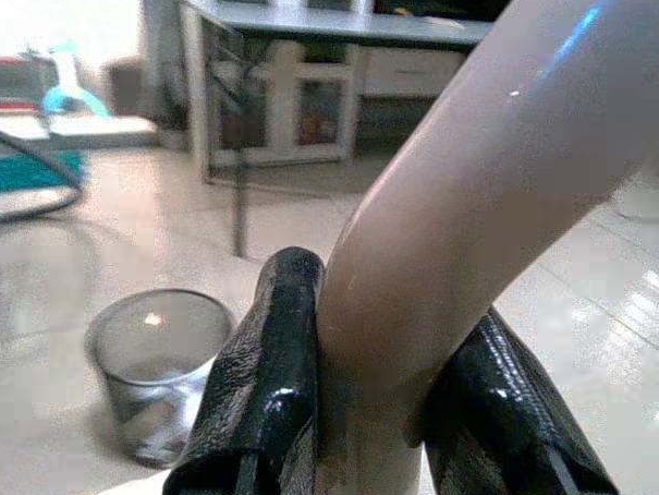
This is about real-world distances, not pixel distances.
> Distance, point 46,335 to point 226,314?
0.504 m.
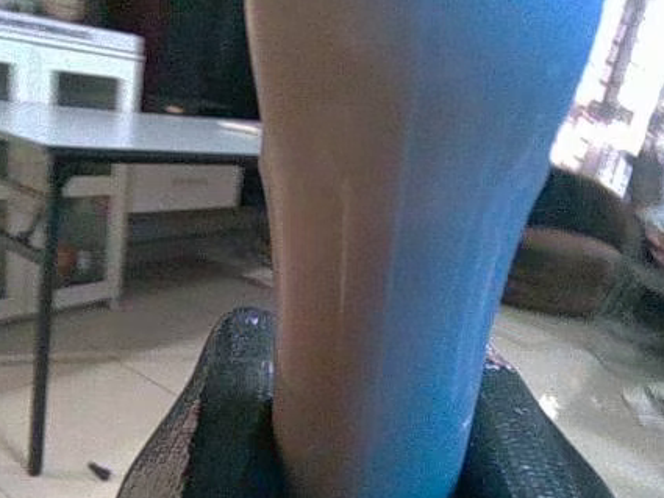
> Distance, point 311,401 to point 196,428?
0.014 m.
